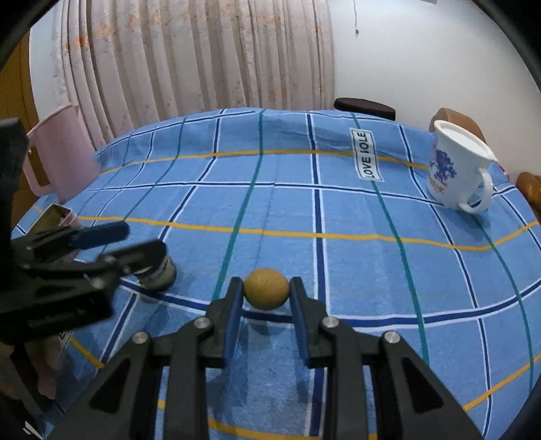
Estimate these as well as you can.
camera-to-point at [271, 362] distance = 4.3 inches
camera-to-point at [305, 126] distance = 10.9 inches
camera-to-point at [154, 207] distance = 9.3 inches
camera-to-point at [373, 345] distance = 2.6 inches
